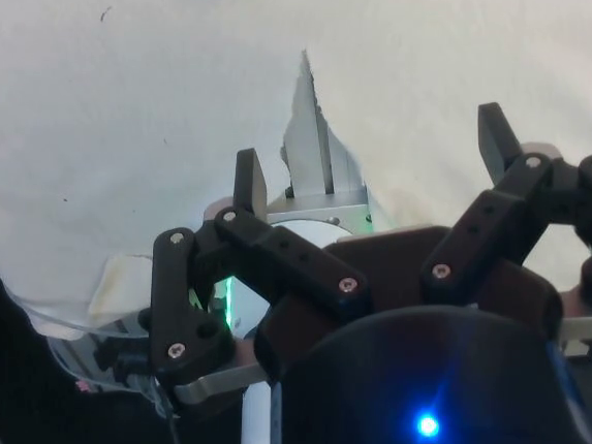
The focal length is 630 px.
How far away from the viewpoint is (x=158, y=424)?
0.92m

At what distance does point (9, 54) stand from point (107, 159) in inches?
4.84

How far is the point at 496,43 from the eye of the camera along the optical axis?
0.51 meters

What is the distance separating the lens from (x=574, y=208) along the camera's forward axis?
0.18 metres

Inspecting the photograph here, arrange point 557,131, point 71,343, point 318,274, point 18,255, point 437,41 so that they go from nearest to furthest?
point 318,274, point 437,41, point 557,131, point 18,255, point 71,343

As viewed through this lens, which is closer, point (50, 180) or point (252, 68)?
point (252, 68)

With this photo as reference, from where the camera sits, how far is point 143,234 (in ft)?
2.17

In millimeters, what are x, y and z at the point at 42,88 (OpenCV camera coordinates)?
(-212, -112, 530)

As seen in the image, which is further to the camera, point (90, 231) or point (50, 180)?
point (90, 231)

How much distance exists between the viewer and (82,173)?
1.971 ft

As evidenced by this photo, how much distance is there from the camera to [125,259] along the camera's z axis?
68.7 cm

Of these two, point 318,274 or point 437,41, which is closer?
point 318,274

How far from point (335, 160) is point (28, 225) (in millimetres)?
324

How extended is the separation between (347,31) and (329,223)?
0.20m

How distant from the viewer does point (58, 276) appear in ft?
2.33

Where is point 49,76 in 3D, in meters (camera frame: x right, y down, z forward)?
(-0.204, -0.120, 0.522)

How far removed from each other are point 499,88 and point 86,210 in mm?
409

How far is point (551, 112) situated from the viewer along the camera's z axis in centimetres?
55.4

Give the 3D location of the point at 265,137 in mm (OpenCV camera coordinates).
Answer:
(-28, -76, 567)

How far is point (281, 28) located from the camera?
1.617 ft

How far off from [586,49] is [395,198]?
20.5 centimetres

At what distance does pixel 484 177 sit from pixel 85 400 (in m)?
0.67

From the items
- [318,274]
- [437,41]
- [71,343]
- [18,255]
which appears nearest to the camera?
[318,274]
